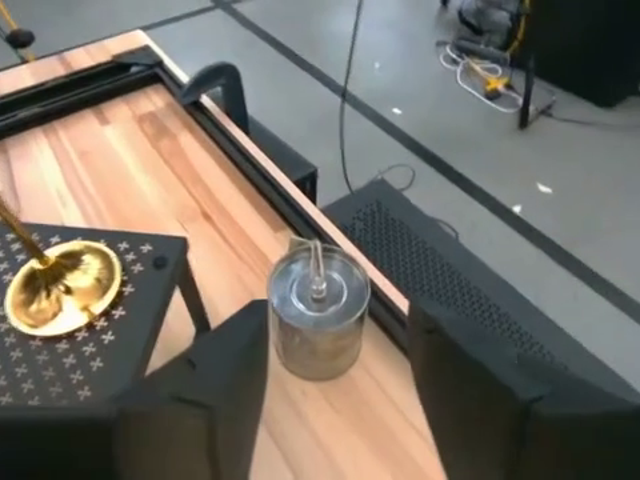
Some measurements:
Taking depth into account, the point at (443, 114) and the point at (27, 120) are 181.6 cm apart.
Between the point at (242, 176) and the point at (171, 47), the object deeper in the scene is the point at (171, 47).
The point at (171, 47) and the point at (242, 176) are 228.5 cm apart.
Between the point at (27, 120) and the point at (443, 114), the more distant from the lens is the point at (443, 114).
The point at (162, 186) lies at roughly 51.0 cm from the camera.
